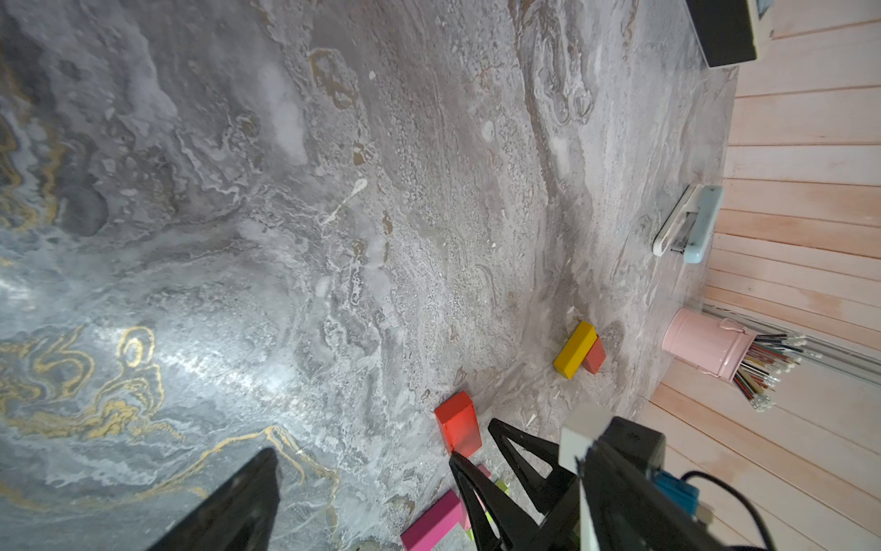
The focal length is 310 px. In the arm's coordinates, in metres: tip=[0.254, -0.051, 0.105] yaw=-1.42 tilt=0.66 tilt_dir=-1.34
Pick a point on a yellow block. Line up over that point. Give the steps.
Yellow block: at (582, 339)
Going straight down, the gripper lands at: (325, 325)
Offset right in the picture ≈ 0.265 m
Offset up in the picture ≈ -0.108 m
Picture right, in the arm's axes = (cos(yaw), sin(yaw)) = (cos(-1.42), sin(-1.42)) = (0.150, -0.989)
Picture up, in the arm's axes = (-sin(yaw), cos(yaw)) = (0.989, 0.150)
Move = offset right × picture right + offset up × picture up = 0.265 × (0.150, -0.989) + (-0.108) × (0.989, 0.150) = (-0.067, -0.278) m
New position = tip + move = (0.254, -0.051) + (-0.067, -0.278) = (0.187, -0.329) m
Distance to move = √((-0.067)² + (-0.278)²) = 0.286 m
Lined up before the move (within 0.02 m)? 0.286 ≥ 0.02, so no
